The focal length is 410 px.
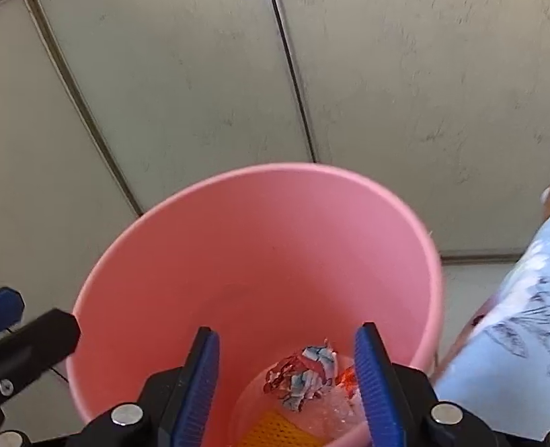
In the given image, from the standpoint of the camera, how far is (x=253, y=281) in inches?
14.23

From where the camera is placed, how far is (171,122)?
0.646 metres

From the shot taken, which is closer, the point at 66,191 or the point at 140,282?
the point at 140,282

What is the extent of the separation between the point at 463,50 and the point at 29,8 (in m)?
0.649

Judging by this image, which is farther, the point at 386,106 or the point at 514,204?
the point at 514,204

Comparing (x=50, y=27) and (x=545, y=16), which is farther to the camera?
(x=50, y=27)

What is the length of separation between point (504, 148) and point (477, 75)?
0.129 meters

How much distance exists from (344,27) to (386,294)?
1.188 feet

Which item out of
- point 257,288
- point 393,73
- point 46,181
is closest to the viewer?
point 257,288

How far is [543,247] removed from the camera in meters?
0.194

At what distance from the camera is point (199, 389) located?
3.73 inches

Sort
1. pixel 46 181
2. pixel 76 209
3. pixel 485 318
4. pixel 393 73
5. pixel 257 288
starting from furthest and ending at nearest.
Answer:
pixel 76 209 → pixel 46 181 → pixel 393 73 → pixel 257 288 → pixel 485 318

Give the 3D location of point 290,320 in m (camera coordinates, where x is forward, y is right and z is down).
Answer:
(0.389, 0.015, 0.092)

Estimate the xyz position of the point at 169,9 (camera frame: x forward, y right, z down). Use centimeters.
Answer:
(51.0, -14.9, -29.8)

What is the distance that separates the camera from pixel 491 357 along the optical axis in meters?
0.163

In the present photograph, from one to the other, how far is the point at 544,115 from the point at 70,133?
748mm

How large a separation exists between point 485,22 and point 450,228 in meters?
0.366

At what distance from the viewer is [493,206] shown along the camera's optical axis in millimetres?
623

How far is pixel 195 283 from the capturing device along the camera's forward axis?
1.094 feet

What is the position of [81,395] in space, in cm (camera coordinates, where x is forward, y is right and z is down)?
(19.2, -10.5, 9.2)

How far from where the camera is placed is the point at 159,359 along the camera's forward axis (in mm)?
303

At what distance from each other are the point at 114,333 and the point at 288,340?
0.630 ft

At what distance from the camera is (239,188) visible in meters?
0.310
